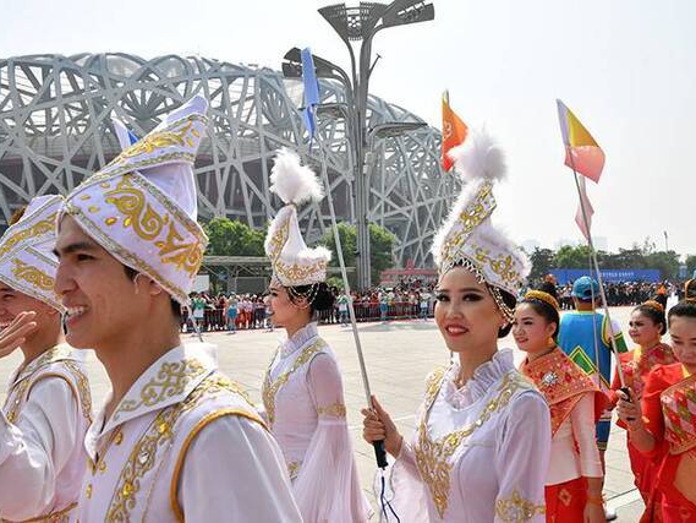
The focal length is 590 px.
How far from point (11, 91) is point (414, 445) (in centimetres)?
6960

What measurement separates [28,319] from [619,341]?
476 centimetres

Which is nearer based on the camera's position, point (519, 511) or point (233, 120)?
point (519, 511)

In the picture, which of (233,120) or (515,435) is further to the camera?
(233,120)

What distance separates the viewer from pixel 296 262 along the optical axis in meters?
3.69

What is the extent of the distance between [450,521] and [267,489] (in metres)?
1.16

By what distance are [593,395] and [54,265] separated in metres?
2.85

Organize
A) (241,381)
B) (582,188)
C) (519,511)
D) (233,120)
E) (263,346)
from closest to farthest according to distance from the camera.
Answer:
1. (519,511)
2. (582,188)
3. (241,381)
4. (263,346)
5. (233,120)

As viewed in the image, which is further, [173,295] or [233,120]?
[233,120]

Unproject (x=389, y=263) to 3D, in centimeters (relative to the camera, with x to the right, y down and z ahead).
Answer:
(382, 22, 5458)

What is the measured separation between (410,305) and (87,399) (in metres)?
26.0

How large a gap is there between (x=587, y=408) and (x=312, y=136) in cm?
209

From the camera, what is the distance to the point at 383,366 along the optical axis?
1166 centimetres

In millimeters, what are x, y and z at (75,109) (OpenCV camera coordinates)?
(-28897, -16074, 63425)

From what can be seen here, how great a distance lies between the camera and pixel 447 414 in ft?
7.61

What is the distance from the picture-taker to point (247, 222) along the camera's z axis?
221 ft

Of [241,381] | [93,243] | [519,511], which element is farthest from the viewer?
[241,381]

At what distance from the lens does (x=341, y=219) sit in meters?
71.4

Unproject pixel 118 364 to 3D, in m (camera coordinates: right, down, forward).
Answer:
(-0.57, 0.25, 1.47)

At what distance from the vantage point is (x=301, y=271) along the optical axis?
145 inches

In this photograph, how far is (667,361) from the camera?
4.50 metres

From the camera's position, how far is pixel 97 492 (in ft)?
4.52

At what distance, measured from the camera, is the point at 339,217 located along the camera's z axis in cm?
7277
